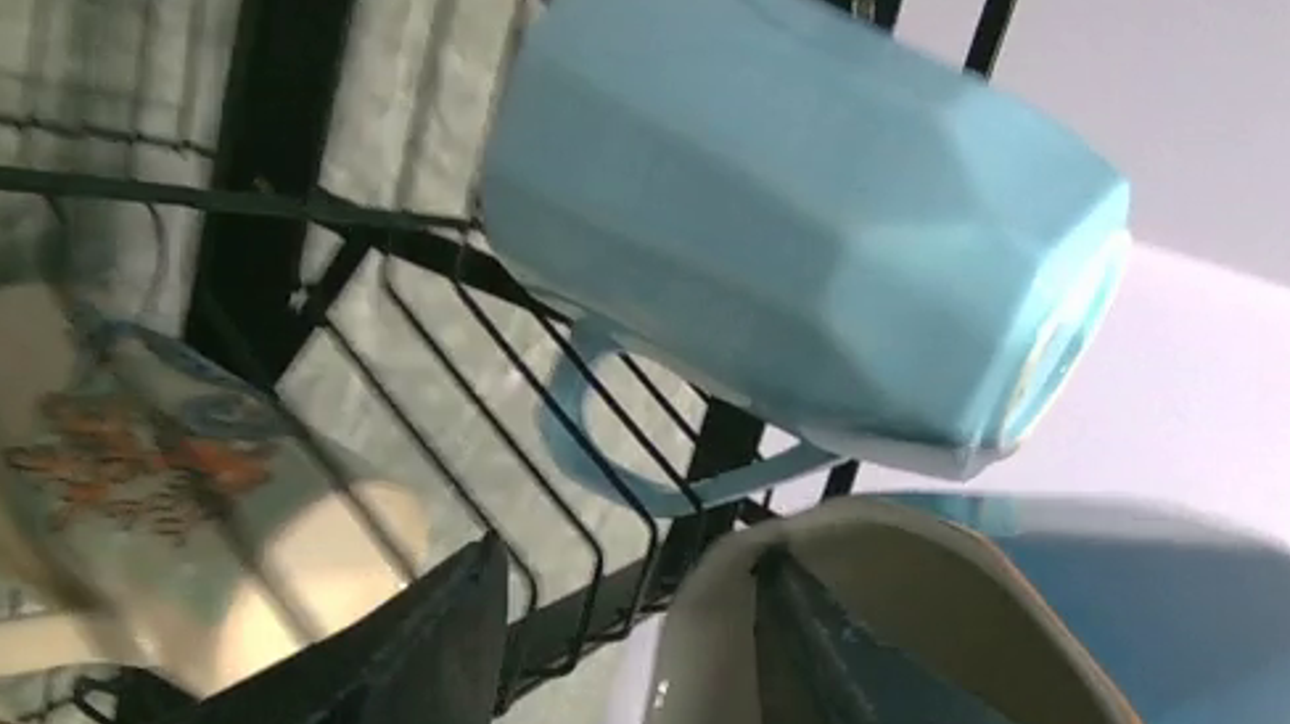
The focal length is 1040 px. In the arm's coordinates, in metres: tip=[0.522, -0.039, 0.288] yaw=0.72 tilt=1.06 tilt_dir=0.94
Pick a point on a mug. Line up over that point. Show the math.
Mug: pixel (64, 447)
Where the gripper would land: left of the image
Error right in the image ≈ 0.012 m
Error up in the image ≈ -0.068 m
Image right, in the arm's axes = (cos(yaw), sin(yaw)) = (cos(0.72), sin(0.72)) = (0.752, 0.659)
Image up, in the arm's axes = (-sin(yaw), cos(yaw)) = (-0.659, 0.752)
Move = error right × image right + error up × image up = 0.012 × (0.752, 0.659) + (-0.068) × (-0.659, 0.752) = (0.054, -0.043) m
Goal = tip + move = (0.522, -0.039) + (0.054, -0.043) = (0.576, -0.082) m
Distance to move = √(0.054² + (-0.043)²) = 0.069 m
Lined up to begin with (within 0.02 m)? 0.069 ≥ 0.02, so no
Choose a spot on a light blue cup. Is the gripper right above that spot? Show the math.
Light blue cup: pixel (762, 199)
Where the gripper would land: left of the image
Error right in the image ≈ 0.068 m
Error up in the image ≈ 0.024 m
Image right, in the arm's axes = (cos(yaw), sin(yaw)) = (cos(0.72), sin(0.72)) = (0.752, 0.659)
Image up, in the arm's axes = (-sin(yaw), cos(yaw)) = (-0.659, 0.752)
Move = error right × image right + error up × image up = 0.068 × (0.752, 0.659) + 0.024 × (-0.659, 0.752) = (0.035, 0.063) m
Goal = tip + move = (0.522, -0.039) + (0.035, 0.063) = (0.557, 0.024) m
Distance to move = √(0.035² + 0.063²) = 0.072 m
Lined up (within 0.02 m)? 0.072 ≥ 0.02, so no
